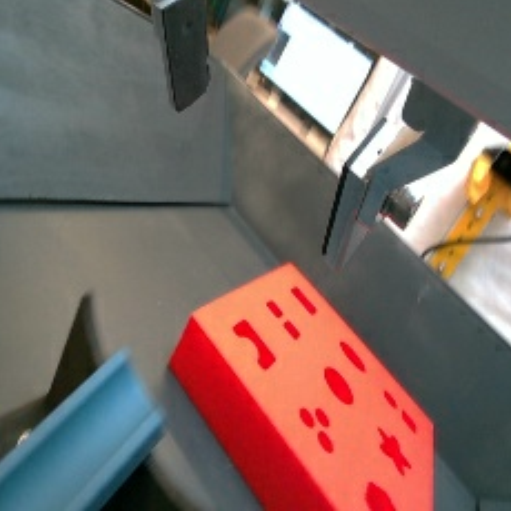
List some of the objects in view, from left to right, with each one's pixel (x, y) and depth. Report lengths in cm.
1. red box with cutouts: [298, 403], 29.7 cm
2. white monitor screen: [321, 69], 230.9 cm

